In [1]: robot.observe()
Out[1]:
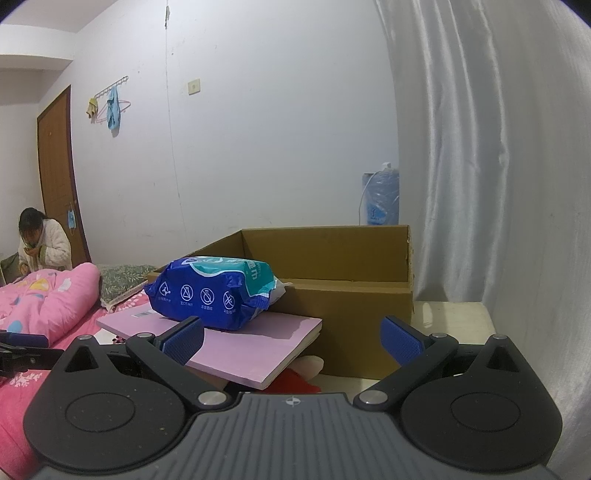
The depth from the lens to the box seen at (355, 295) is 26.7 centimetres.
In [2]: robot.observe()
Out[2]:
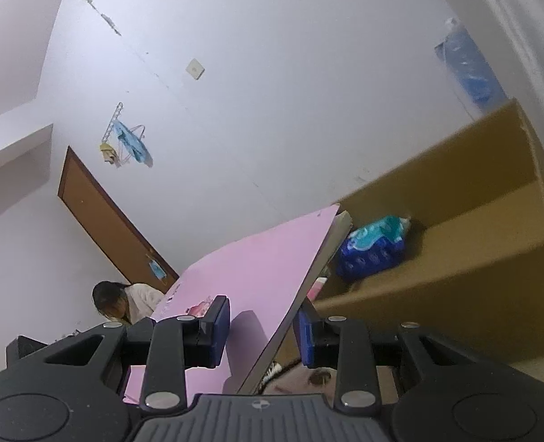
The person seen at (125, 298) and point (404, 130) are 166.6 centimetres apart.
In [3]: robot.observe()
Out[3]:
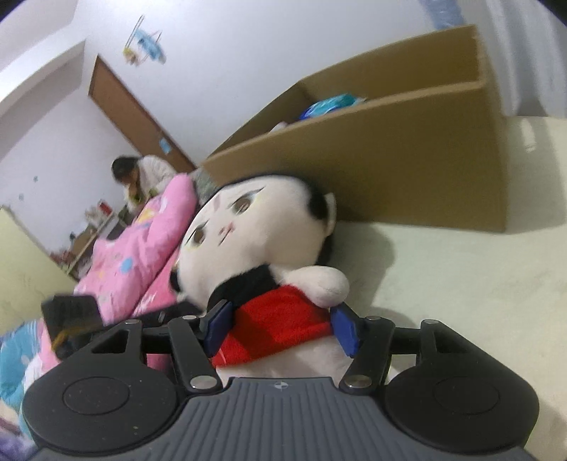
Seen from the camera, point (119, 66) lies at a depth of 164.4 centimetres.
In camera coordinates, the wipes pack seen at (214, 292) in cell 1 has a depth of 24.4 centimetres.
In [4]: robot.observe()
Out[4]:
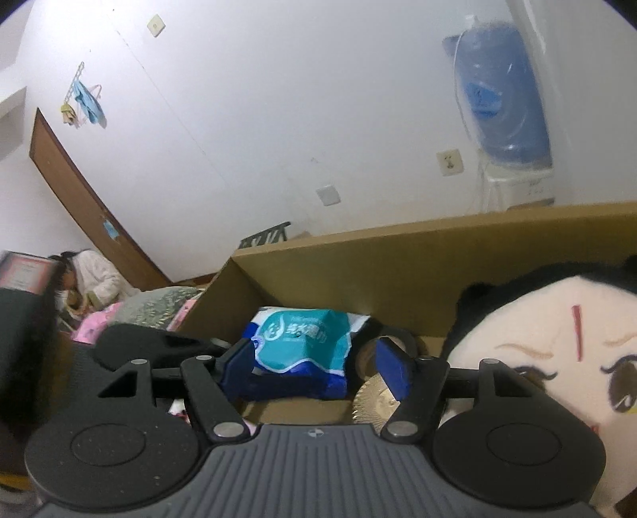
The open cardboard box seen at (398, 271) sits 19.8 centimetres from the camera.
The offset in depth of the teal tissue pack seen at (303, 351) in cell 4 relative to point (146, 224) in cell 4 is -152.3 centimetres.
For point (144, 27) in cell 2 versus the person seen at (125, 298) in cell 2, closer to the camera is point (144, 27) in cell 2.
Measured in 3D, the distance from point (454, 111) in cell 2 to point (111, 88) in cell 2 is 185.2 centimetres.
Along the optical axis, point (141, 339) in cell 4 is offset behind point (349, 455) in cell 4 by 8.6 centimetres.
